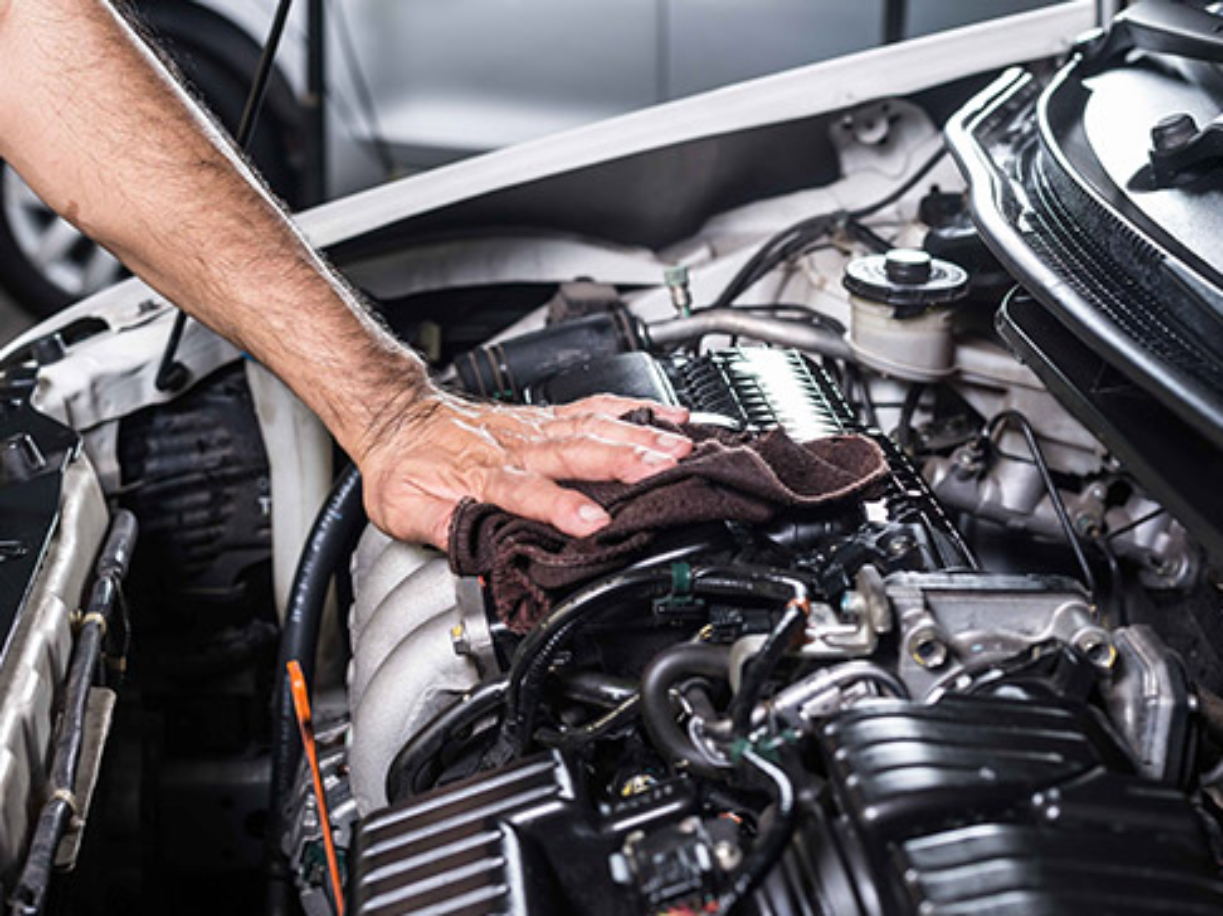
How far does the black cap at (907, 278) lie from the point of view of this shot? 1.39 m, roughly.
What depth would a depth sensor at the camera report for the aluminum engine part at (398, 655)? Its depth is about 1.26 m.
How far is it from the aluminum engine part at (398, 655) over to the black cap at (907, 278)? Approximately 0.40 m.
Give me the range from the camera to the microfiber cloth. Around 1.18 m.
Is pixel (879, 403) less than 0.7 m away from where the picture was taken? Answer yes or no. no
